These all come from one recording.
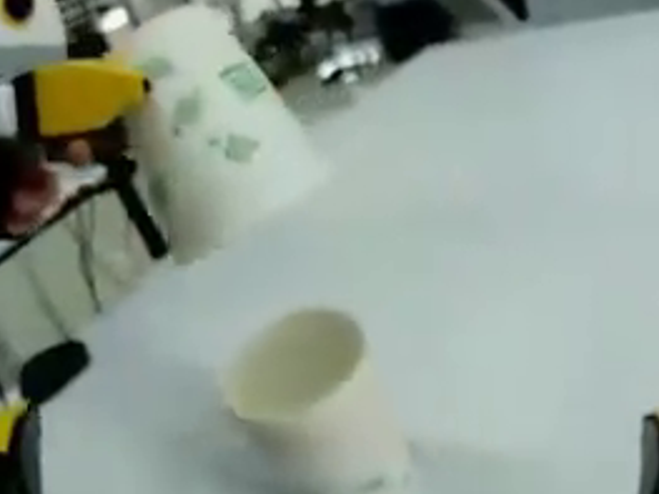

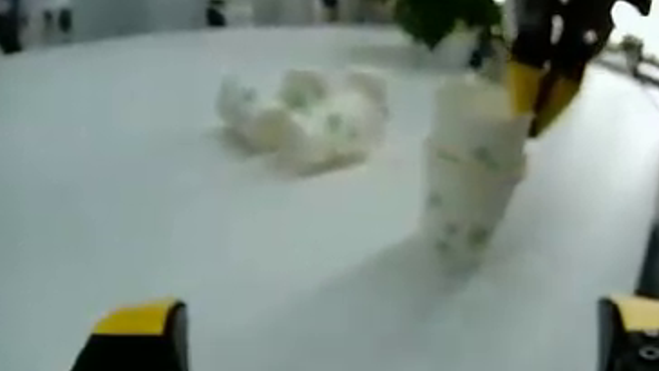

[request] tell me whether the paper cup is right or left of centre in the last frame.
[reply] right
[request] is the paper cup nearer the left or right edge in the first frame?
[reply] left
